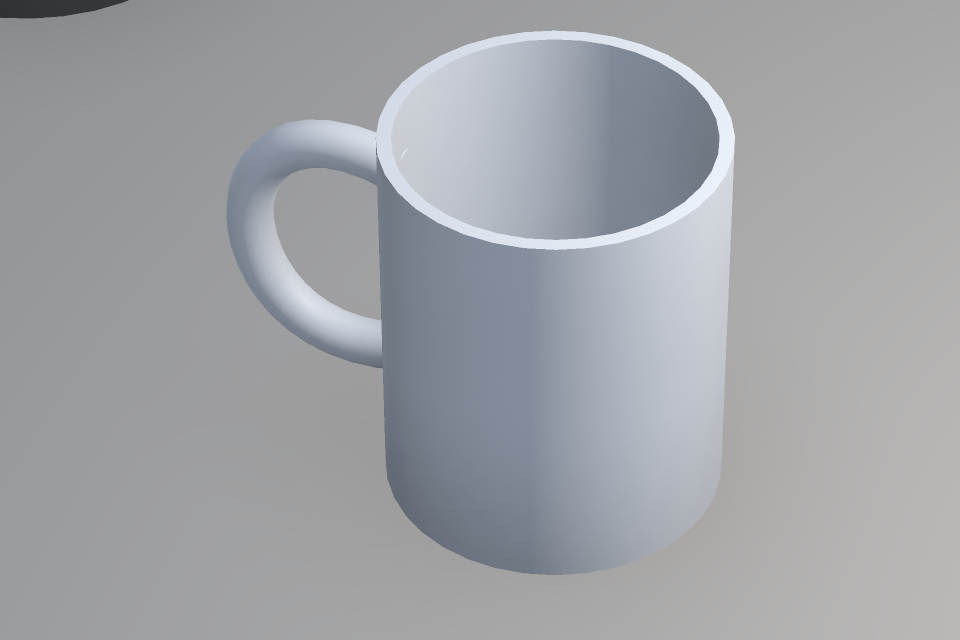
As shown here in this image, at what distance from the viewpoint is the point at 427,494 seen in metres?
0.830

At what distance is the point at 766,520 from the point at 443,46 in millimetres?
180

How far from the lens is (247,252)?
844 mm

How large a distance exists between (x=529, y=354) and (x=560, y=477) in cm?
3.3

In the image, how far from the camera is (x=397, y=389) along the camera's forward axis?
2.702ft

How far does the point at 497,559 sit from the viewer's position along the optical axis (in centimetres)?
82.9

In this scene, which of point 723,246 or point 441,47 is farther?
point 441,47

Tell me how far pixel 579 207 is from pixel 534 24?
131 mm

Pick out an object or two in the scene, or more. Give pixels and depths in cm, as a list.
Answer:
- mug (528, 339): 78.9 cm

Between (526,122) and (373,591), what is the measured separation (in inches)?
4.01

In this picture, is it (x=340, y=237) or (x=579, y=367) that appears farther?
(x=340, y=237)

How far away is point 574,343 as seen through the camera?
2.589ft

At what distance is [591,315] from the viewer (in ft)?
2.575

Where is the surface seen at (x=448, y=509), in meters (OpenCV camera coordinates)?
(-0.006, 0.039, 0.827)

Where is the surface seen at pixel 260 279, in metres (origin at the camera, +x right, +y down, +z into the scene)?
(-0.046, -0.008, 0.847)

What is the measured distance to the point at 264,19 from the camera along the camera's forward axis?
977 mm

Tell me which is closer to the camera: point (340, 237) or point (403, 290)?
point (403, 290)

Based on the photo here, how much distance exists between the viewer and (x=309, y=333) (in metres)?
0.852
